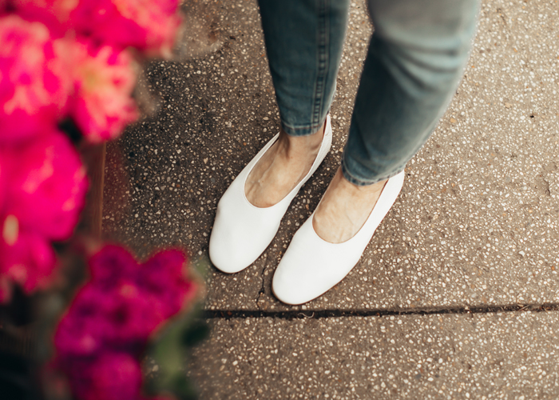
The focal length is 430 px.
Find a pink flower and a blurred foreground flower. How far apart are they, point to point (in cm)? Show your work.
Pink flower: pixel (46, 186), depth ~ 31.4 cm
Blurred foreground flower: pixel (103, 91), depth ~ 33.4 cm
Gap in the image plane ~ 8.1 cm
Depth gap = 33.4 - 31.4 = 2.0 cm
Straight-line distance = sqrt(gap in the image plane**2 + depth gap**2) = sqrt(8.1**2 + 2.0**2) = 8.3 cm
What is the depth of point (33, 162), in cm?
31.1
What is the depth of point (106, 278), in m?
0.350
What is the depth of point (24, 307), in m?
0.351
